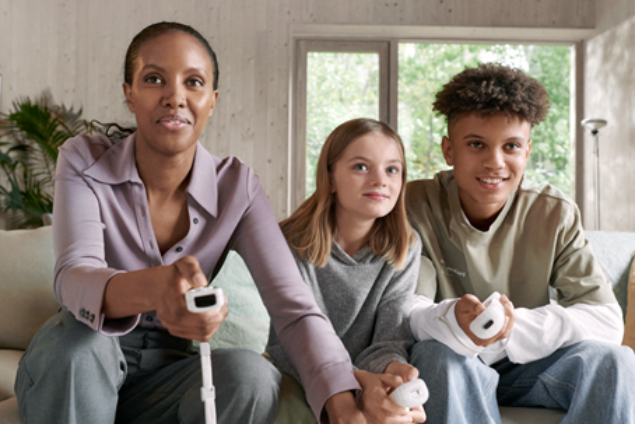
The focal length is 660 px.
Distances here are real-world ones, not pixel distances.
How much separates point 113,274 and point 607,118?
3976 mm

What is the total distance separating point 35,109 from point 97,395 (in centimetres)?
317

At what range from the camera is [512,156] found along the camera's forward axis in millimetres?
1427

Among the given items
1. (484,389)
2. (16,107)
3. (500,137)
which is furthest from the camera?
(16,107)

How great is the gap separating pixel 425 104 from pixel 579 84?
110cm

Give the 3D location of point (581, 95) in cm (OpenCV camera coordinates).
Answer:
(185, -81, 457)

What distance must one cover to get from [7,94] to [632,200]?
3.74 meters

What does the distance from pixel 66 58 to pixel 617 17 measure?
3587 mm

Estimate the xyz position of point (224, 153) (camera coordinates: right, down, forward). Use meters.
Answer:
(-0.62, -0.39, 4.44)

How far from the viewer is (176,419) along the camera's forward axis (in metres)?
1.13

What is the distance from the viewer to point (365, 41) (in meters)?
4.57

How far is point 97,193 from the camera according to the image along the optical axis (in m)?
1.17

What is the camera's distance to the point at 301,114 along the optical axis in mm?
4535

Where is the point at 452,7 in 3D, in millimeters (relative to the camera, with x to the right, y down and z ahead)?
(906, -1367, 4419)

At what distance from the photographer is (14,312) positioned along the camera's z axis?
1832mm

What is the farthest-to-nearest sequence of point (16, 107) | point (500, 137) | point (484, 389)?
1. point (16, 107)
2. point (500, 137)
3. point (484, 389)

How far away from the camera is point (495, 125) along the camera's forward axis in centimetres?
142

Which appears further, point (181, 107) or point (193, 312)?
point (181, 107)

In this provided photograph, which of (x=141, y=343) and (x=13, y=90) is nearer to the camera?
(x=141, y=343)

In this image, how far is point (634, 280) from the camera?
5.61ft

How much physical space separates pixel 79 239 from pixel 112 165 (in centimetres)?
19

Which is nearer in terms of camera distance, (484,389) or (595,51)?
(484,389)

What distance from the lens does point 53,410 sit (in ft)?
3.25
